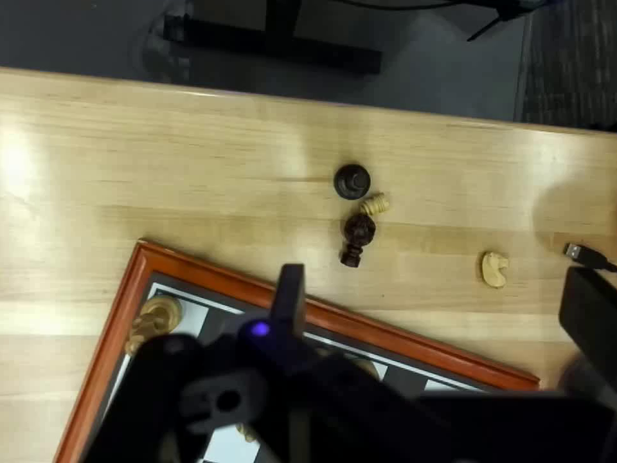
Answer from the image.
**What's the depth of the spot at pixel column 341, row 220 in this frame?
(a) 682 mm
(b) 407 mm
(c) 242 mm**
(b) 407 mm

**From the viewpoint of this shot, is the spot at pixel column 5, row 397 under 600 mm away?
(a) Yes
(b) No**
(a) Yes

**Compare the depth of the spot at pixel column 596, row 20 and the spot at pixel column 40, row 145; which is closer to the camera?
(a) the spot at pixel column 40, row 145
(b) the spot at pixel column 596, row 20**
(a) the spot at pixel column 40, row 145

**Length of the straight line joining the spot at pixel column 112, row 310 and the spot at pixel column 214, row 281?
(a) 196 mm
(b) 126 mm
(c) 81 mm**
(c) 81 mm

